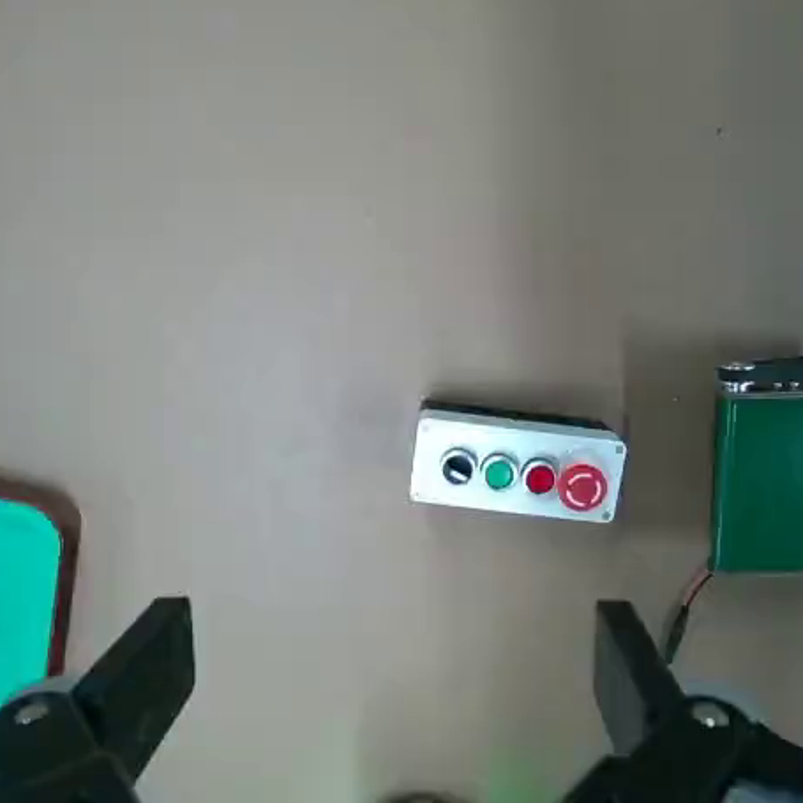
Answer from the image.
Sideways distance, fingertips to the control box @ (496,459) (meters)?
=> Right: 0.051 m.
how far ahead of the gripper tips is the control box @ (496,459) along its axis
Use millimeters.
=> 391 mm.
